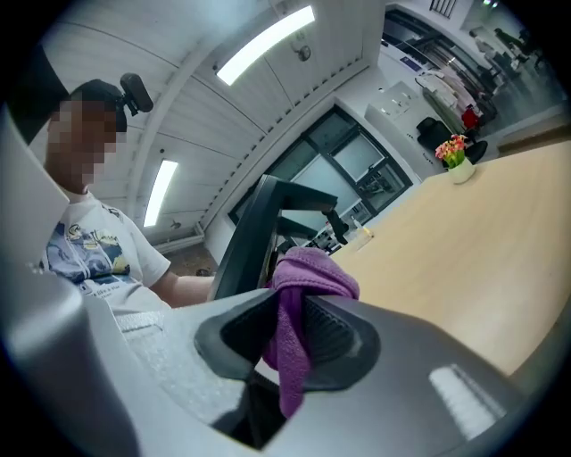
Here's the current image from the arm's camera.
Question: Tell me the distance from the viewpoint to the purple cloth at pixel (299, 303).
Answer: 0.09 metres

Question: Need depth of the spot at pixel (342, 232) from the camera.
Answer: 1.63 metres

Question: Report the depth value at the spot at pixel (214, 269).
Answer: 3.01 metres

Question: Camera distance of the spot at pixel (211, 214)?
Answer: 2.88 metres

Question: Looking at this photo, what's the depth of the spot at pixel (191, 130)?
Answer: 1.24 metres

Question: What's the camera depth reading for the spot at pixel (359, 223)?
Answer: 2.31 metres

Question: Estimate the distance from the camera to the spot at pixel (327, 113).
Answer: 2.16 metres

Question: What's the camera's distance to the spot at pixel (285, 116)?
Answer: 2.04 metres

